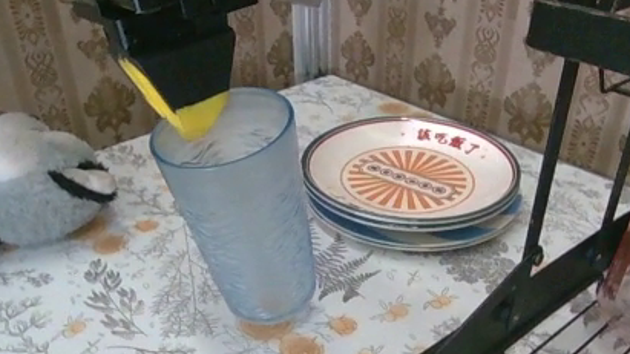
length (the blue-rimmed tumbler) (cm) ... 14
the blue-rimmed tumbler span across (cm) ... 7
